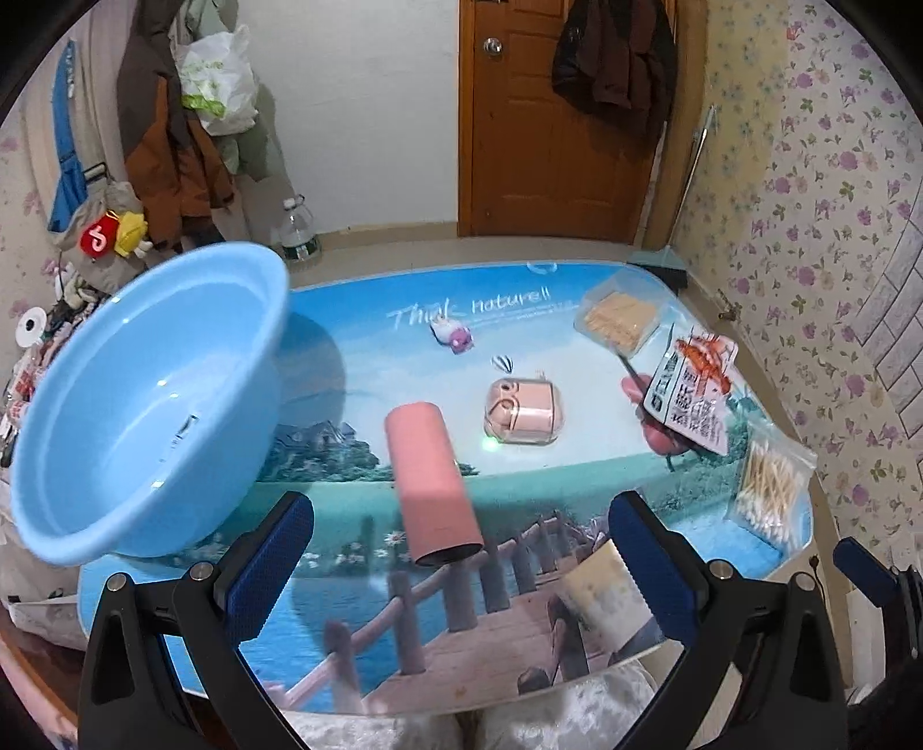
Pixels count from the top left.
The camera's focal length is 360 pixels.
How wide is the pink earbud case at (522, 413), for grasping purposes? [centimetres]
Probably around 4.6 cm.
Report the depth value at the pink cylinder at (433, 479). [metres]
0.173 m or so.
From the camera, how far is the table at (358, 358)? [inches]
Maybe 10.7 in.
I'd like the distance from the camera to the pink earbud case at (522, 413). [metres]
The pink earbud case at (522, 413) sits about 0.205 m away.
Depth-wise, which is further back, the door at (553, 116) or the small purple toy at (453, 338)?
The door is the farther one.
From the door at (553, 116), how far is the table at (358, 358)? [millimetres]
Straight line: 1474 mm.
